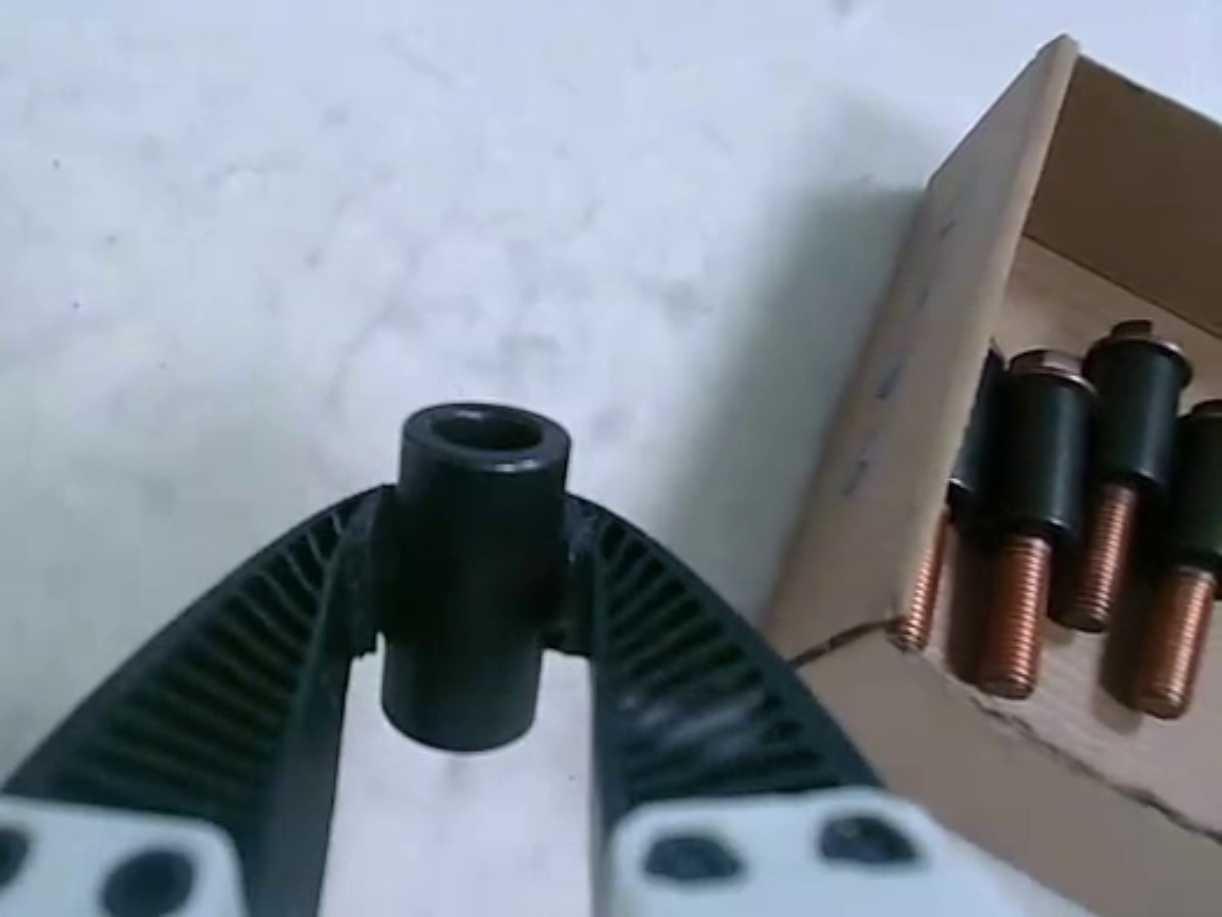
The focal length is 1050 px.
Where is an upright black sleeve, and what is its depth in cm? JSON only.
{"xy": [476, 568], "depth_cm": 12.0}
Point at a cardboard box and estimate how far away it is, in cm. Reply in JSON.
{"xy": [931, 379], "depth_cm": 18.5}
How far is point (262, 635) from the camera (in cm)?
10.2
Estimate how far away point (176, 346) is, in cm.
20.1
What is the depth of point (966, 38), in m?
0.30
